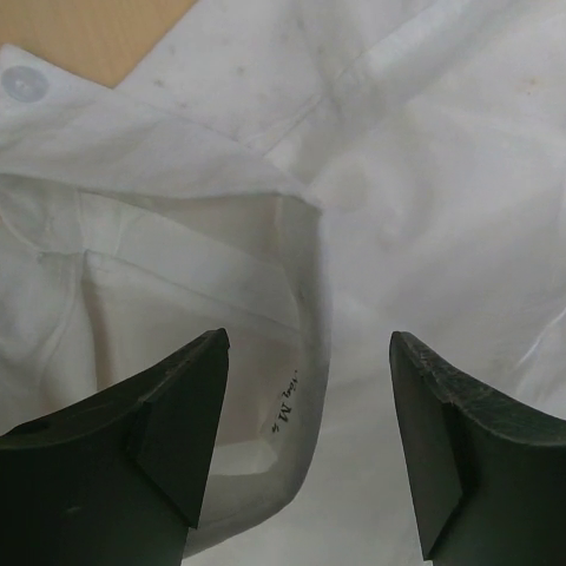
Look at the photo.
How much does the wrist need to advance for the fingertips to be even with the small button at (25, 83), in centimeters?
about 6.5 centimeters

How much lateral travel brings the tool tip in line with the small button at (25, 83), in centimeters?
9.2 centimeters to the left

